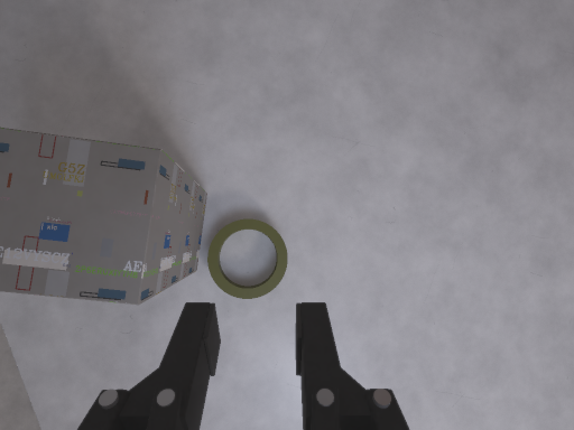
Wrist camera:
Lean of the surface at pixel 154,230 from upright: 1°
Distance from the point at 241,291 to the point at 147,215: 234 mm
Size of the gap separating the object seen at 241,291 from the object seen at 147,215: 14 mm
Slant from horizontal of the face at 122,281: 0°
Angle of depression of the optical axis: 83°
